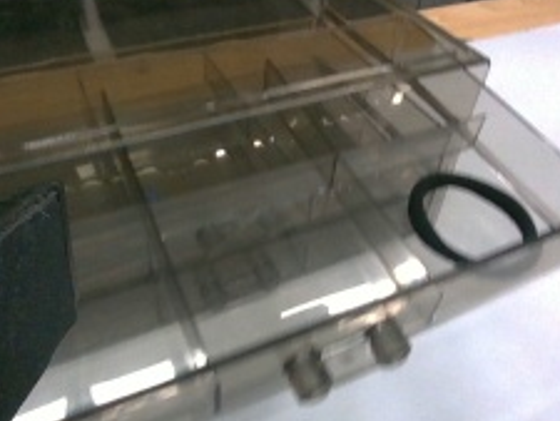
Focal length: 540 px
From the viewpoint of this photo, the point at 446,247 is 7.4 inches away.
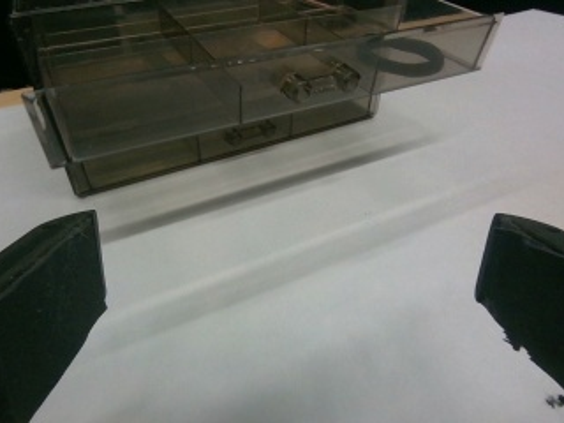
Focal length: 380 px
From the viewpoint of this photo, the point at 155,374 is 6.1 inches away.
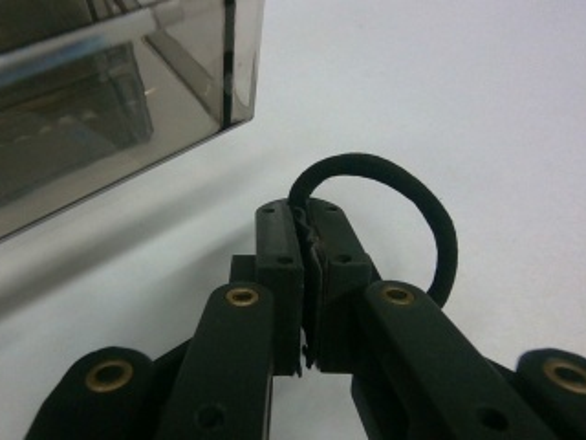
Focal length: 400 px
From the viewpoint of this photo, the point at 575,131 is 8.0 inches away.
